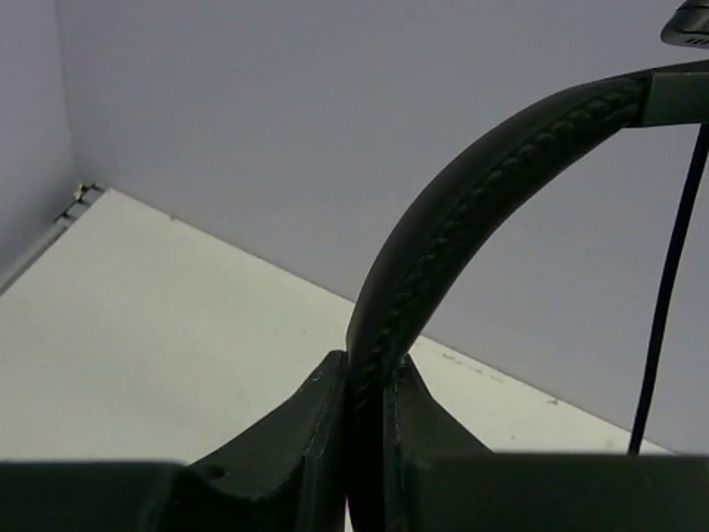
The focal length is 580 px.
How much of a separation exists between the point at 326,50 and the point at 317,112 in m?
0.066

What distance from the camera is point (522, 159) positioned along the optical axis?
0.106 metres

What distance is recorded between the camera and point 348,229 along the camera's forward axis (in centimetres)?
67.7

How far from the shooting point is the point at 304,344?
702 millimetres

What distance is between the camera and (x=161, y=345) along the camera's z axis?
2.137ft

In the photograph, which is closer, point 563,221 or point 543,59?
point 543,59

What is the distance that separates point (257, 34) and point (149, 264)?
12.18 inches

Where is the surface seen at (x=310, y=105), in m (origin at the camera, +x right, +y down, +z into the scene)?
(-0.043, -0.158, 0.582)

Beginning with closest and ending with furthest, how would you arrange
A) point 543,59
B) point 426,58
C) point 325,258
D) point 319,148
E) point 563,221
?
point 543,59 → point 426,58 → point 563,221 → point 319,148 → point 325,258

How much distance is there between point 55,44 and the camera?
0.629 metres

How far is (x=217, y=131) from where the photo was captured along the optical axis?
0.647 m

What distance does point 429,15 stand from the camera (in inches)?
19.05

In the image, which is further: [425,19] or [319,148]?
[319,148]

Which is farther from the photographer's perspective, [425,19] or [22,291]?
[22,291]

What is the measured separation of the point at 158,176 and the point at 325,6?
325 mm

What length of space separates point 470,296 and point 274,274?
253mm

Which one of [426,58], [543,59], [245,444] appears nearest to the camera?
[245,444]

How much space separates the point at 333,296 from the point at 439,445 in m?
0.676

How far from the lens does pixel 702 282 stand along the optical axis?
55.7cm

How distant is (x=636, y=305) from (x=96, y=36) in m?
0.634

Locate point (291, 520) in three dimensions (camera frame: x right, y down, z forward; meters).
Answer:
(-0.007, 0.029, 0.064)

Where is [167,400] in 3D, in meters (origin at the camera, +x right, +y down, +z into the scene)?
(-0.198, 0.143, 0.615)

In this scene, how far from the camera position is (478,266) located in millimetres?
645
